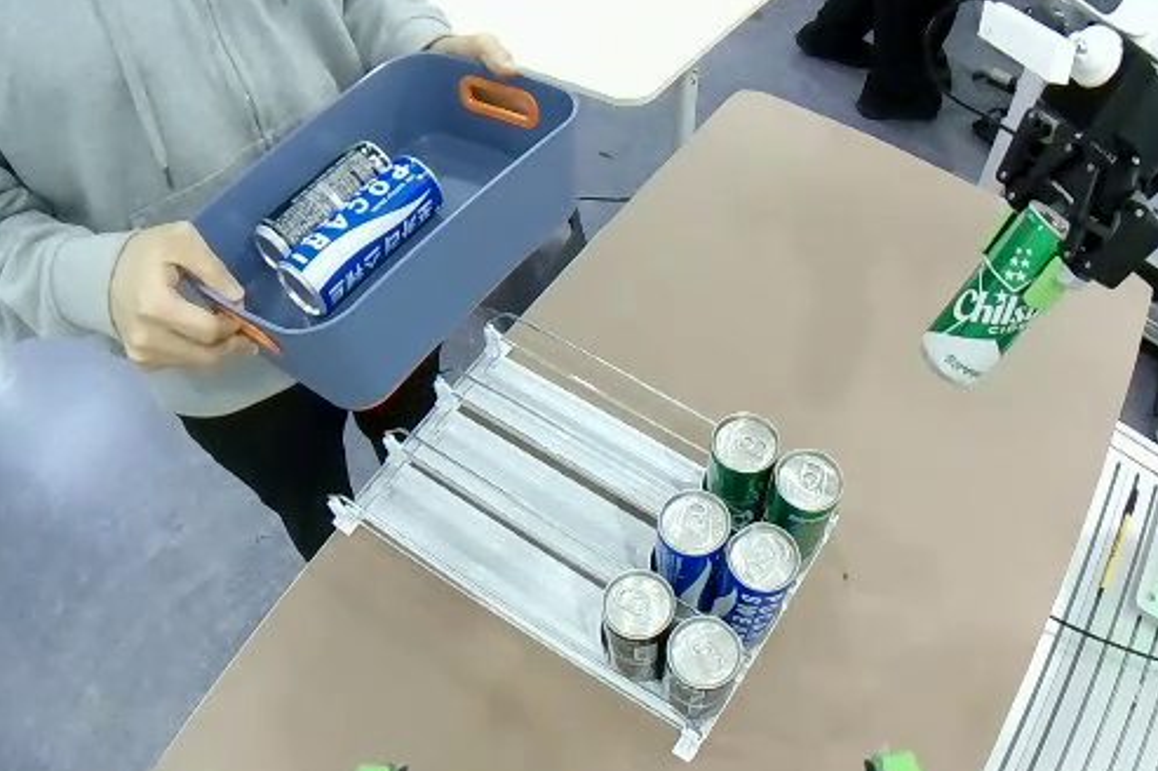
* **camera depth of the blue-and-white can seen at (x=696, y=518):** 59.4 cm
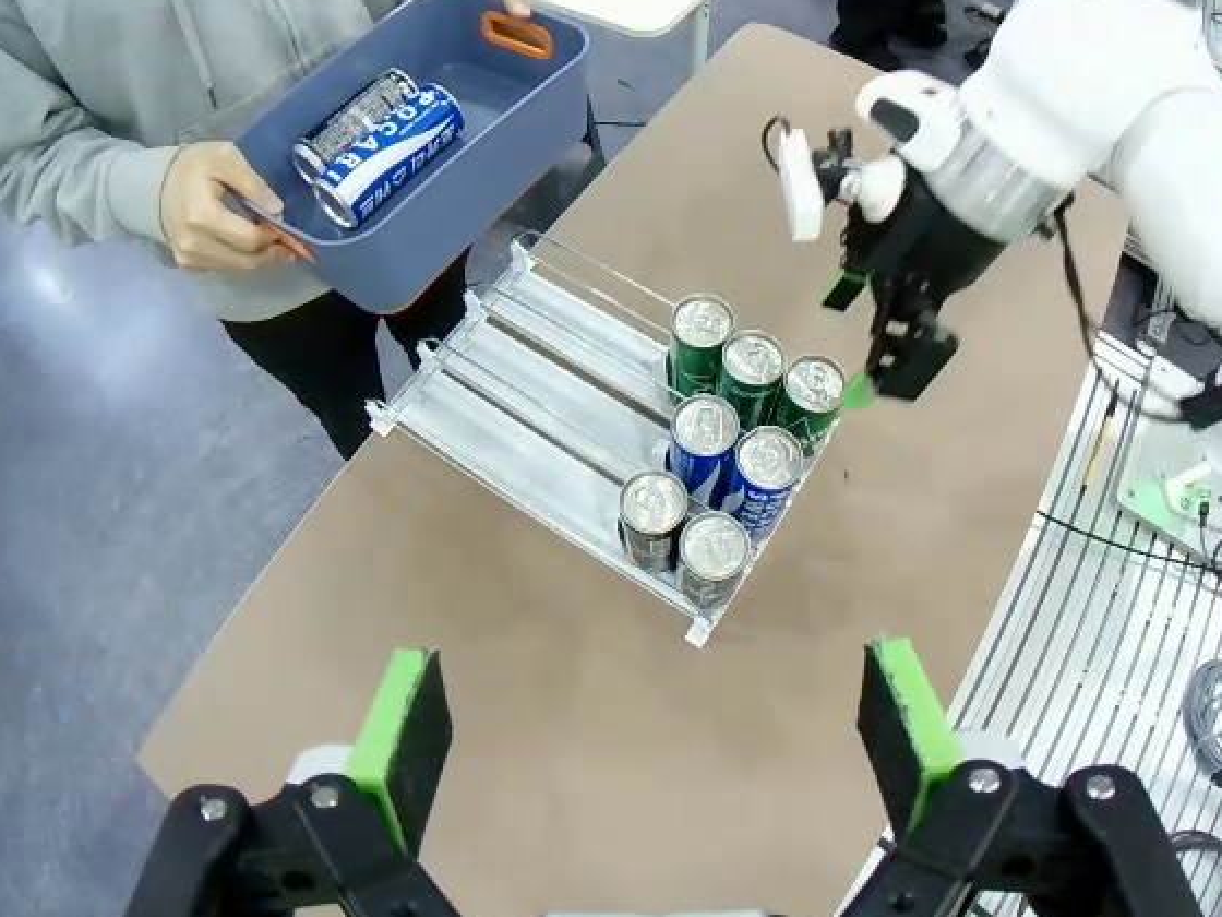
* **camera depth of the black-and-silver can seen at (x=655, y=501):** 58.3 cm
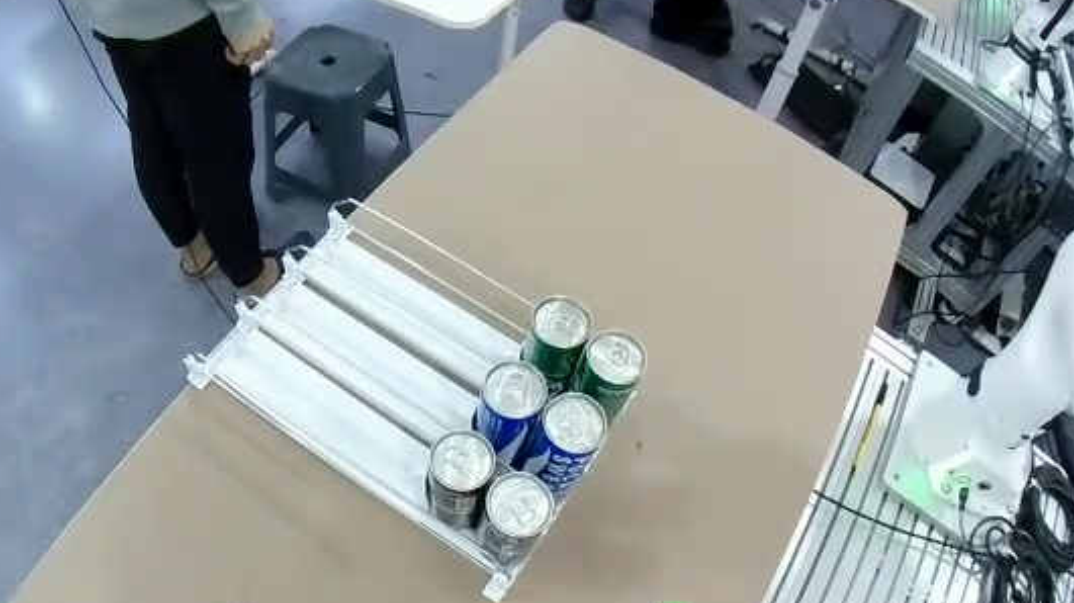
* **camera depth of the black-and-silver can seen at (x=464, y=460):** 56.4 cm
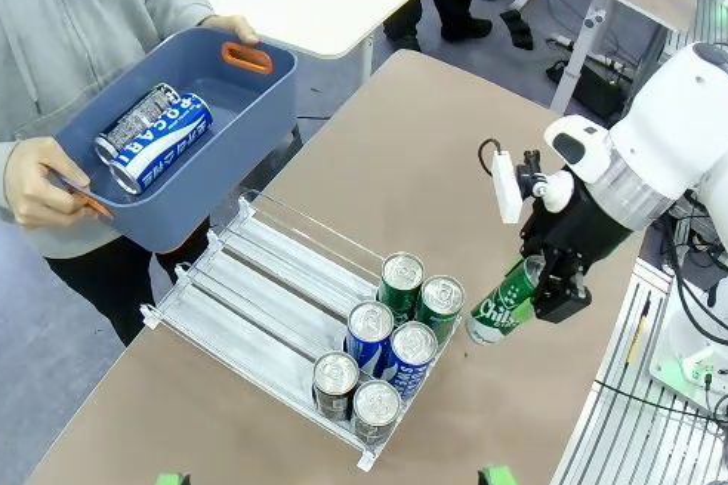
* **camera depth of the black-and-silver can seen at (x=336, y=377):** 58.1 cm
